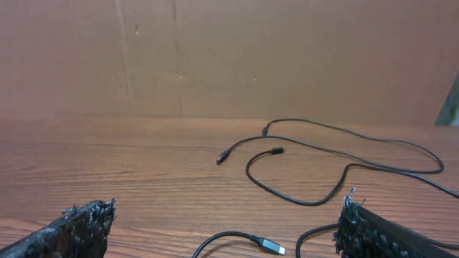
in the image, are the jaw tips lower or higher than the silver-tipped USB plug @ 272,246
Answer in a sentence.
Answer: In the image, the jaw tips appear higher than the silver-tipped USB plug @ 272,246.
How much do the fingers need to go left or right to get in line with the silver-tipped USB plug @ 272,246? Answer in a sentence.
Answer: The side offset from the fingertips to the silver-tipped USB plug @ 272,246 works out to 53 millimetres to the right.
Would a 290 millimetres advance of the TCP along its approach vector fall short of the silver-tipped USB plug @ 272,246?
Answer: no
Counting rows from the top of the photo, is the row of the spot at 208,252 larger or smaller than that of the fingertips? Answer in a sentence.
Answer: The row number is larger for the spot at 208,252.
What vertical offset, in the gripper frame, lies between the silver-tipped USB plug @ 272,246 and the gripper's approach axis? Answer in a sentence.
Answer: The up/down move of the end effector in its own frame that lines it up with the silver-tipped USB plug @ 272,246 is 174 millimetres down.
